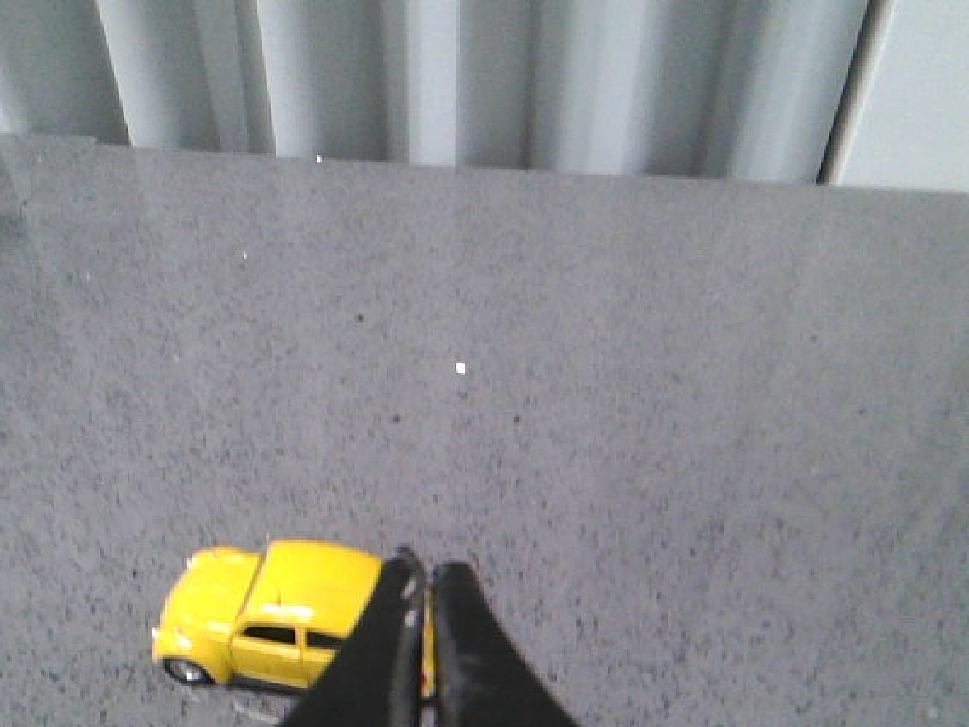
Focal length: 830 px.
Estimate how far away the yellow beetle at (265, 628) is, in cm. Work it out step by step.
True span ≈ 4.8 cm
Edges: (264, 682), (269, 544)
Apparent span = sqrt((269 - 264)^2 + (682 - 544)^2) = 138 px
Distance from the camera = focal length * true span / apparent span = 830 * 4.8 / 138 = 28.9 cm
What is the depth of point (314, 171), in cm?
63.7
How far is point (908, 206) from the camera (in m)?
0.575
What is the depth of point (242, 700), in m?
0.299
